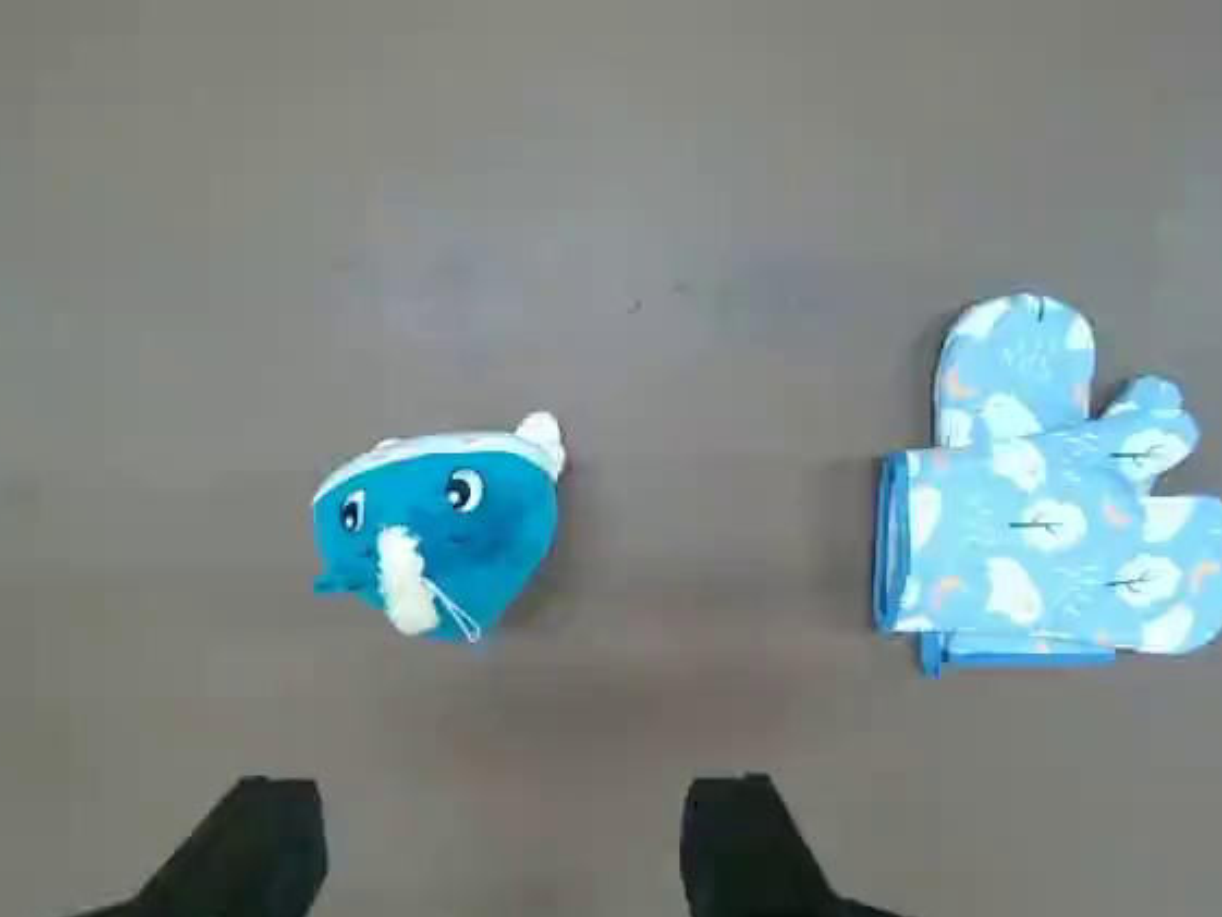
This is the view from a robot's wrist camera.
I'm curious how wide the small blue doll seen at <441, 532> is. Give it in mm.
approx. 136 mm
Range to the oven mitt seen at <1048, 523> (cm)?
approx. 57.2 cm
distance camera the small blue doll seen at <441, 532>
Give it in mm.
approx. 432 mm
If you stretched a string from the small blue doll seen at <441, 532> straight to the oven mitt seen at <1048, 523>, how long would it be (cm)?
approx. 41.9 cm
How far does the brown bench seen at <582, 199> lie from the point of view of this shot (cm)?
approx. 58.4 cm
